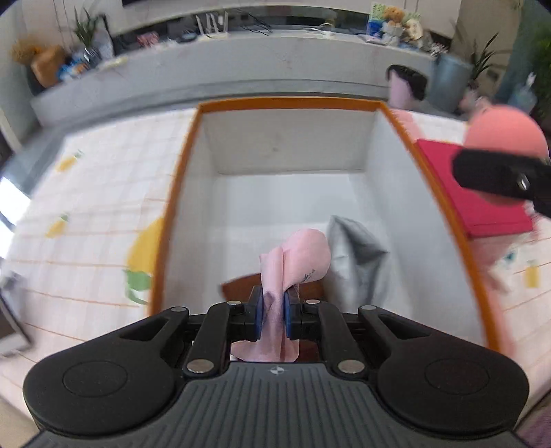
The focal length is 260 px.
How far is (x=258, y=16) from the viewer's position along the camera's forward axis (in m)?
1.235

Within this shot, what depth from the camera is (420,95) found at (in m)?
1.104

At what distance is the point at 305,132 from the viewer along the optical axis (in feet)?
0.942

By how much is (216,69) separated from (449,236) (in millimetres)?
1600

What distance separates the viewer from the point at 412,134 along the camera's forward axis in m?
0.403

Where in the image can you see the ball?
[505,129]

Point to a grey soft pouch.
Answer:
(358,255)

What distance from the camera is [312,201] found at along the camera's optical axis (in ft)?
1.001

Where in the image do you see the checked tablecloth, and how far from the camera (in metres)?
[103,193], 0.322 metres

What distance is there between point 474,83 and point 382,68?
78.5cm

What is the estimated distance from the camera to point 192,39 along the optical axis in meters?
1.197

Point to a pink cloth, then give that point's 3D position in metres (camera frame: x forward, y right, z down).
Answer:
[296, 258], at (0.147, 0.011, 0.017)

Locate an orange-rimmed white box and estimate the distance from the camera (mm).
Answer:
(289,103), 256 mm

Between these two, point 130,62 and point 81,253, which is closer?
point 81,253

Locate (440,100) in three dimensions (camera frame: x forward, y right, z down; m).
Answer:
(1.282, 1.082, -0.849)

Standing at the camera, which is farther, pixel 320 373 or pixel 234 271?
pixel 234 271

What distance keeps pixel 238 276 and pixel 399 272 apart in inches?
6.43

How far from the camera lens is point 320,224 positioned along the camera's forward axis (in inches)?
11.27

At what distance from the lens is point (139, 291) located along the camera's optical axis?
0.787 feet

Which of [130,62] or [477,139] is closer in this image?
[477,139]

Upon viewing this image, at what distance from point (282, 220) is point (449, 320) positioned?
20.1cm

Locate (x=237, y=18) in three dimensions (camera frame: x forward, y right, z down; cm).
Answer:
(120.5, -24.8, -133.9)
